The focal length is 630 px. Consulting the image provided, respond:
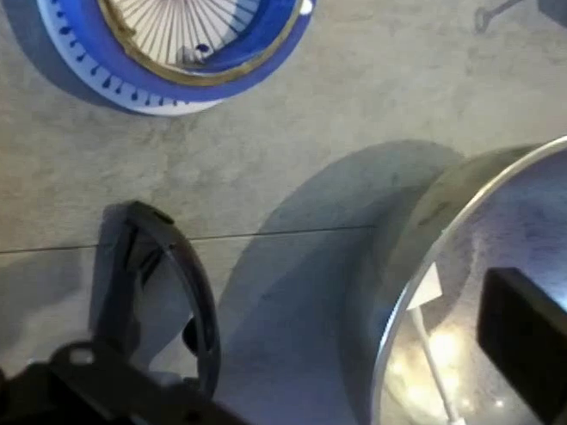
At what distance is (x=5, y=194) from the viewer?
227 mm

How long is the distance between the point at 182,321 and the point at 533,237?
197mm

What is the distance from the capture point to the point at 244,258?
0.984 feet

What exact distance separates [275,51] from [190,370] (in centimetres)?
15.1

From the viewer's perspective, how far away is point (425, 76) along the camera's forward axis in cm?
32.5

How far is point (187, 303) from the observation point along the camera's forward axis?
279mm

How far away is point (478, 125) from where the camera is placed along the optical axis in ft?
1.17

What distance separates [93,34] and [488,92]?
0.744ft

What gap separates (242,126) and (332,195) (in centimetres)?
6.5

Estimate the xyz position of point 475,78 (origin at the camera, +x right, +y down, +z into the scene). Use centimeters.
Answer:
(9.7, -6.9, 34.5)

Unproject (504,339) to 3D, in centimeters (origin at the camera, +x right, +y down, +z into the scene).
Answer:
(5.1, 3.0, 15.7)

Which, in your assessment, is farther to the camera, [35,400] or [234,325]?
[234,325]

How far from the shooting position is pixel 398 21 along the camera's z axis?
305mm

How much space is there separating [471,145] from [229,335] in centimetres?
16.7

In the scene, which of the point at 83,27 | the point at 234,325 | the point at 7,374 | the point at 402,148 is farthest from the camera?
the point at 402,148

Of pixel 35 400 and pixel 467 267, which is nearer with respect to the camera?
pixel 35 400

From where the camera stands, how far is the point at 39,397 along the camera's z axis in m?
0.11

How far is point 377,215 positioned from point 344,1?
111 mm

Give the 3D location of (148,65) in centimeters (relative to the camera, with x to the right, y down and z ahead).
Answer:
(-4.6, -5.0, 21.1)

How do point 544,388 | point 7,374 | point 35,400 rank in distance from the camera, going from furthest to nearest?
point 7,374, point 544,388, point 35,400

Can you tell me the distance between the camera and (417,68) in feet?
1.05

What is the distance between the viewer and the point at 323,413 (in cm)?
36.6

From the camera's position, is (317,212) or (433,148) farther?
(433,148)
